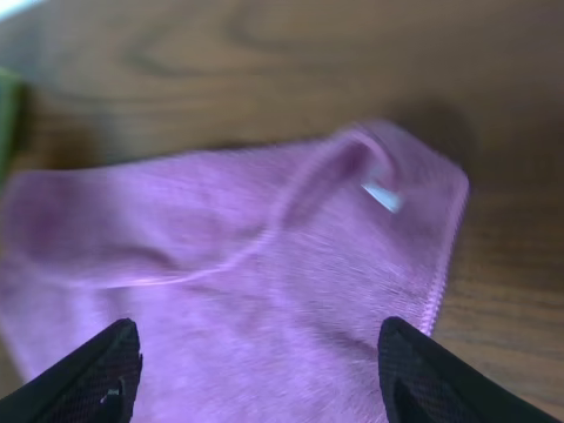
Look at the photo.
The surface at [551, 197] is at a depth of 16 centimeters.
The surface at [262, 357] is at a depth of 19 centimeters.
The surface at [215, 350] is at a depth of 21 centimeters.
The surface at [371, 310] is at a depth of 17 centimeters.
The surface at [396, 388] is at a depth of 8 centimeters.
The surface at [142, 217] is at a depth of 23 centimeters.
